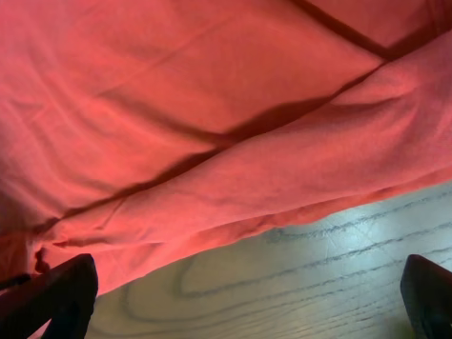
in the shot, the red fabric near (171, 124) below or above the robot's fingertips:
above
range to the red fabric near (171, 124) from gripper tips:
18.7 centimeters
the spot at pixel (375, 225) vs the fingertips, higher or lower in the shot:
higher
